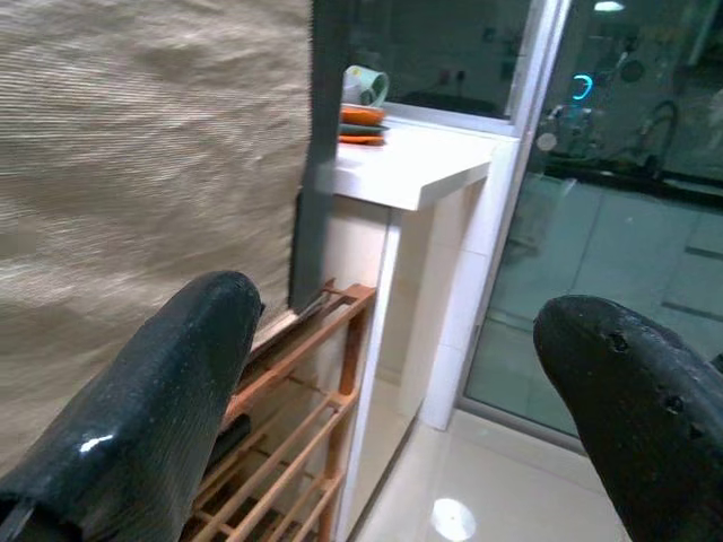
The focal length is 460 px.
At what distance from the camera does the spot at pixel (5,334) appear? A rough figure will do. 22 cm.
Is the towel at (137,136) in excess of 18 cm from the lens? Yep.
Which one's further back, the spot at pixel (63,44) or the spot at pixel (479,226)? The spot at pixel (479,226).
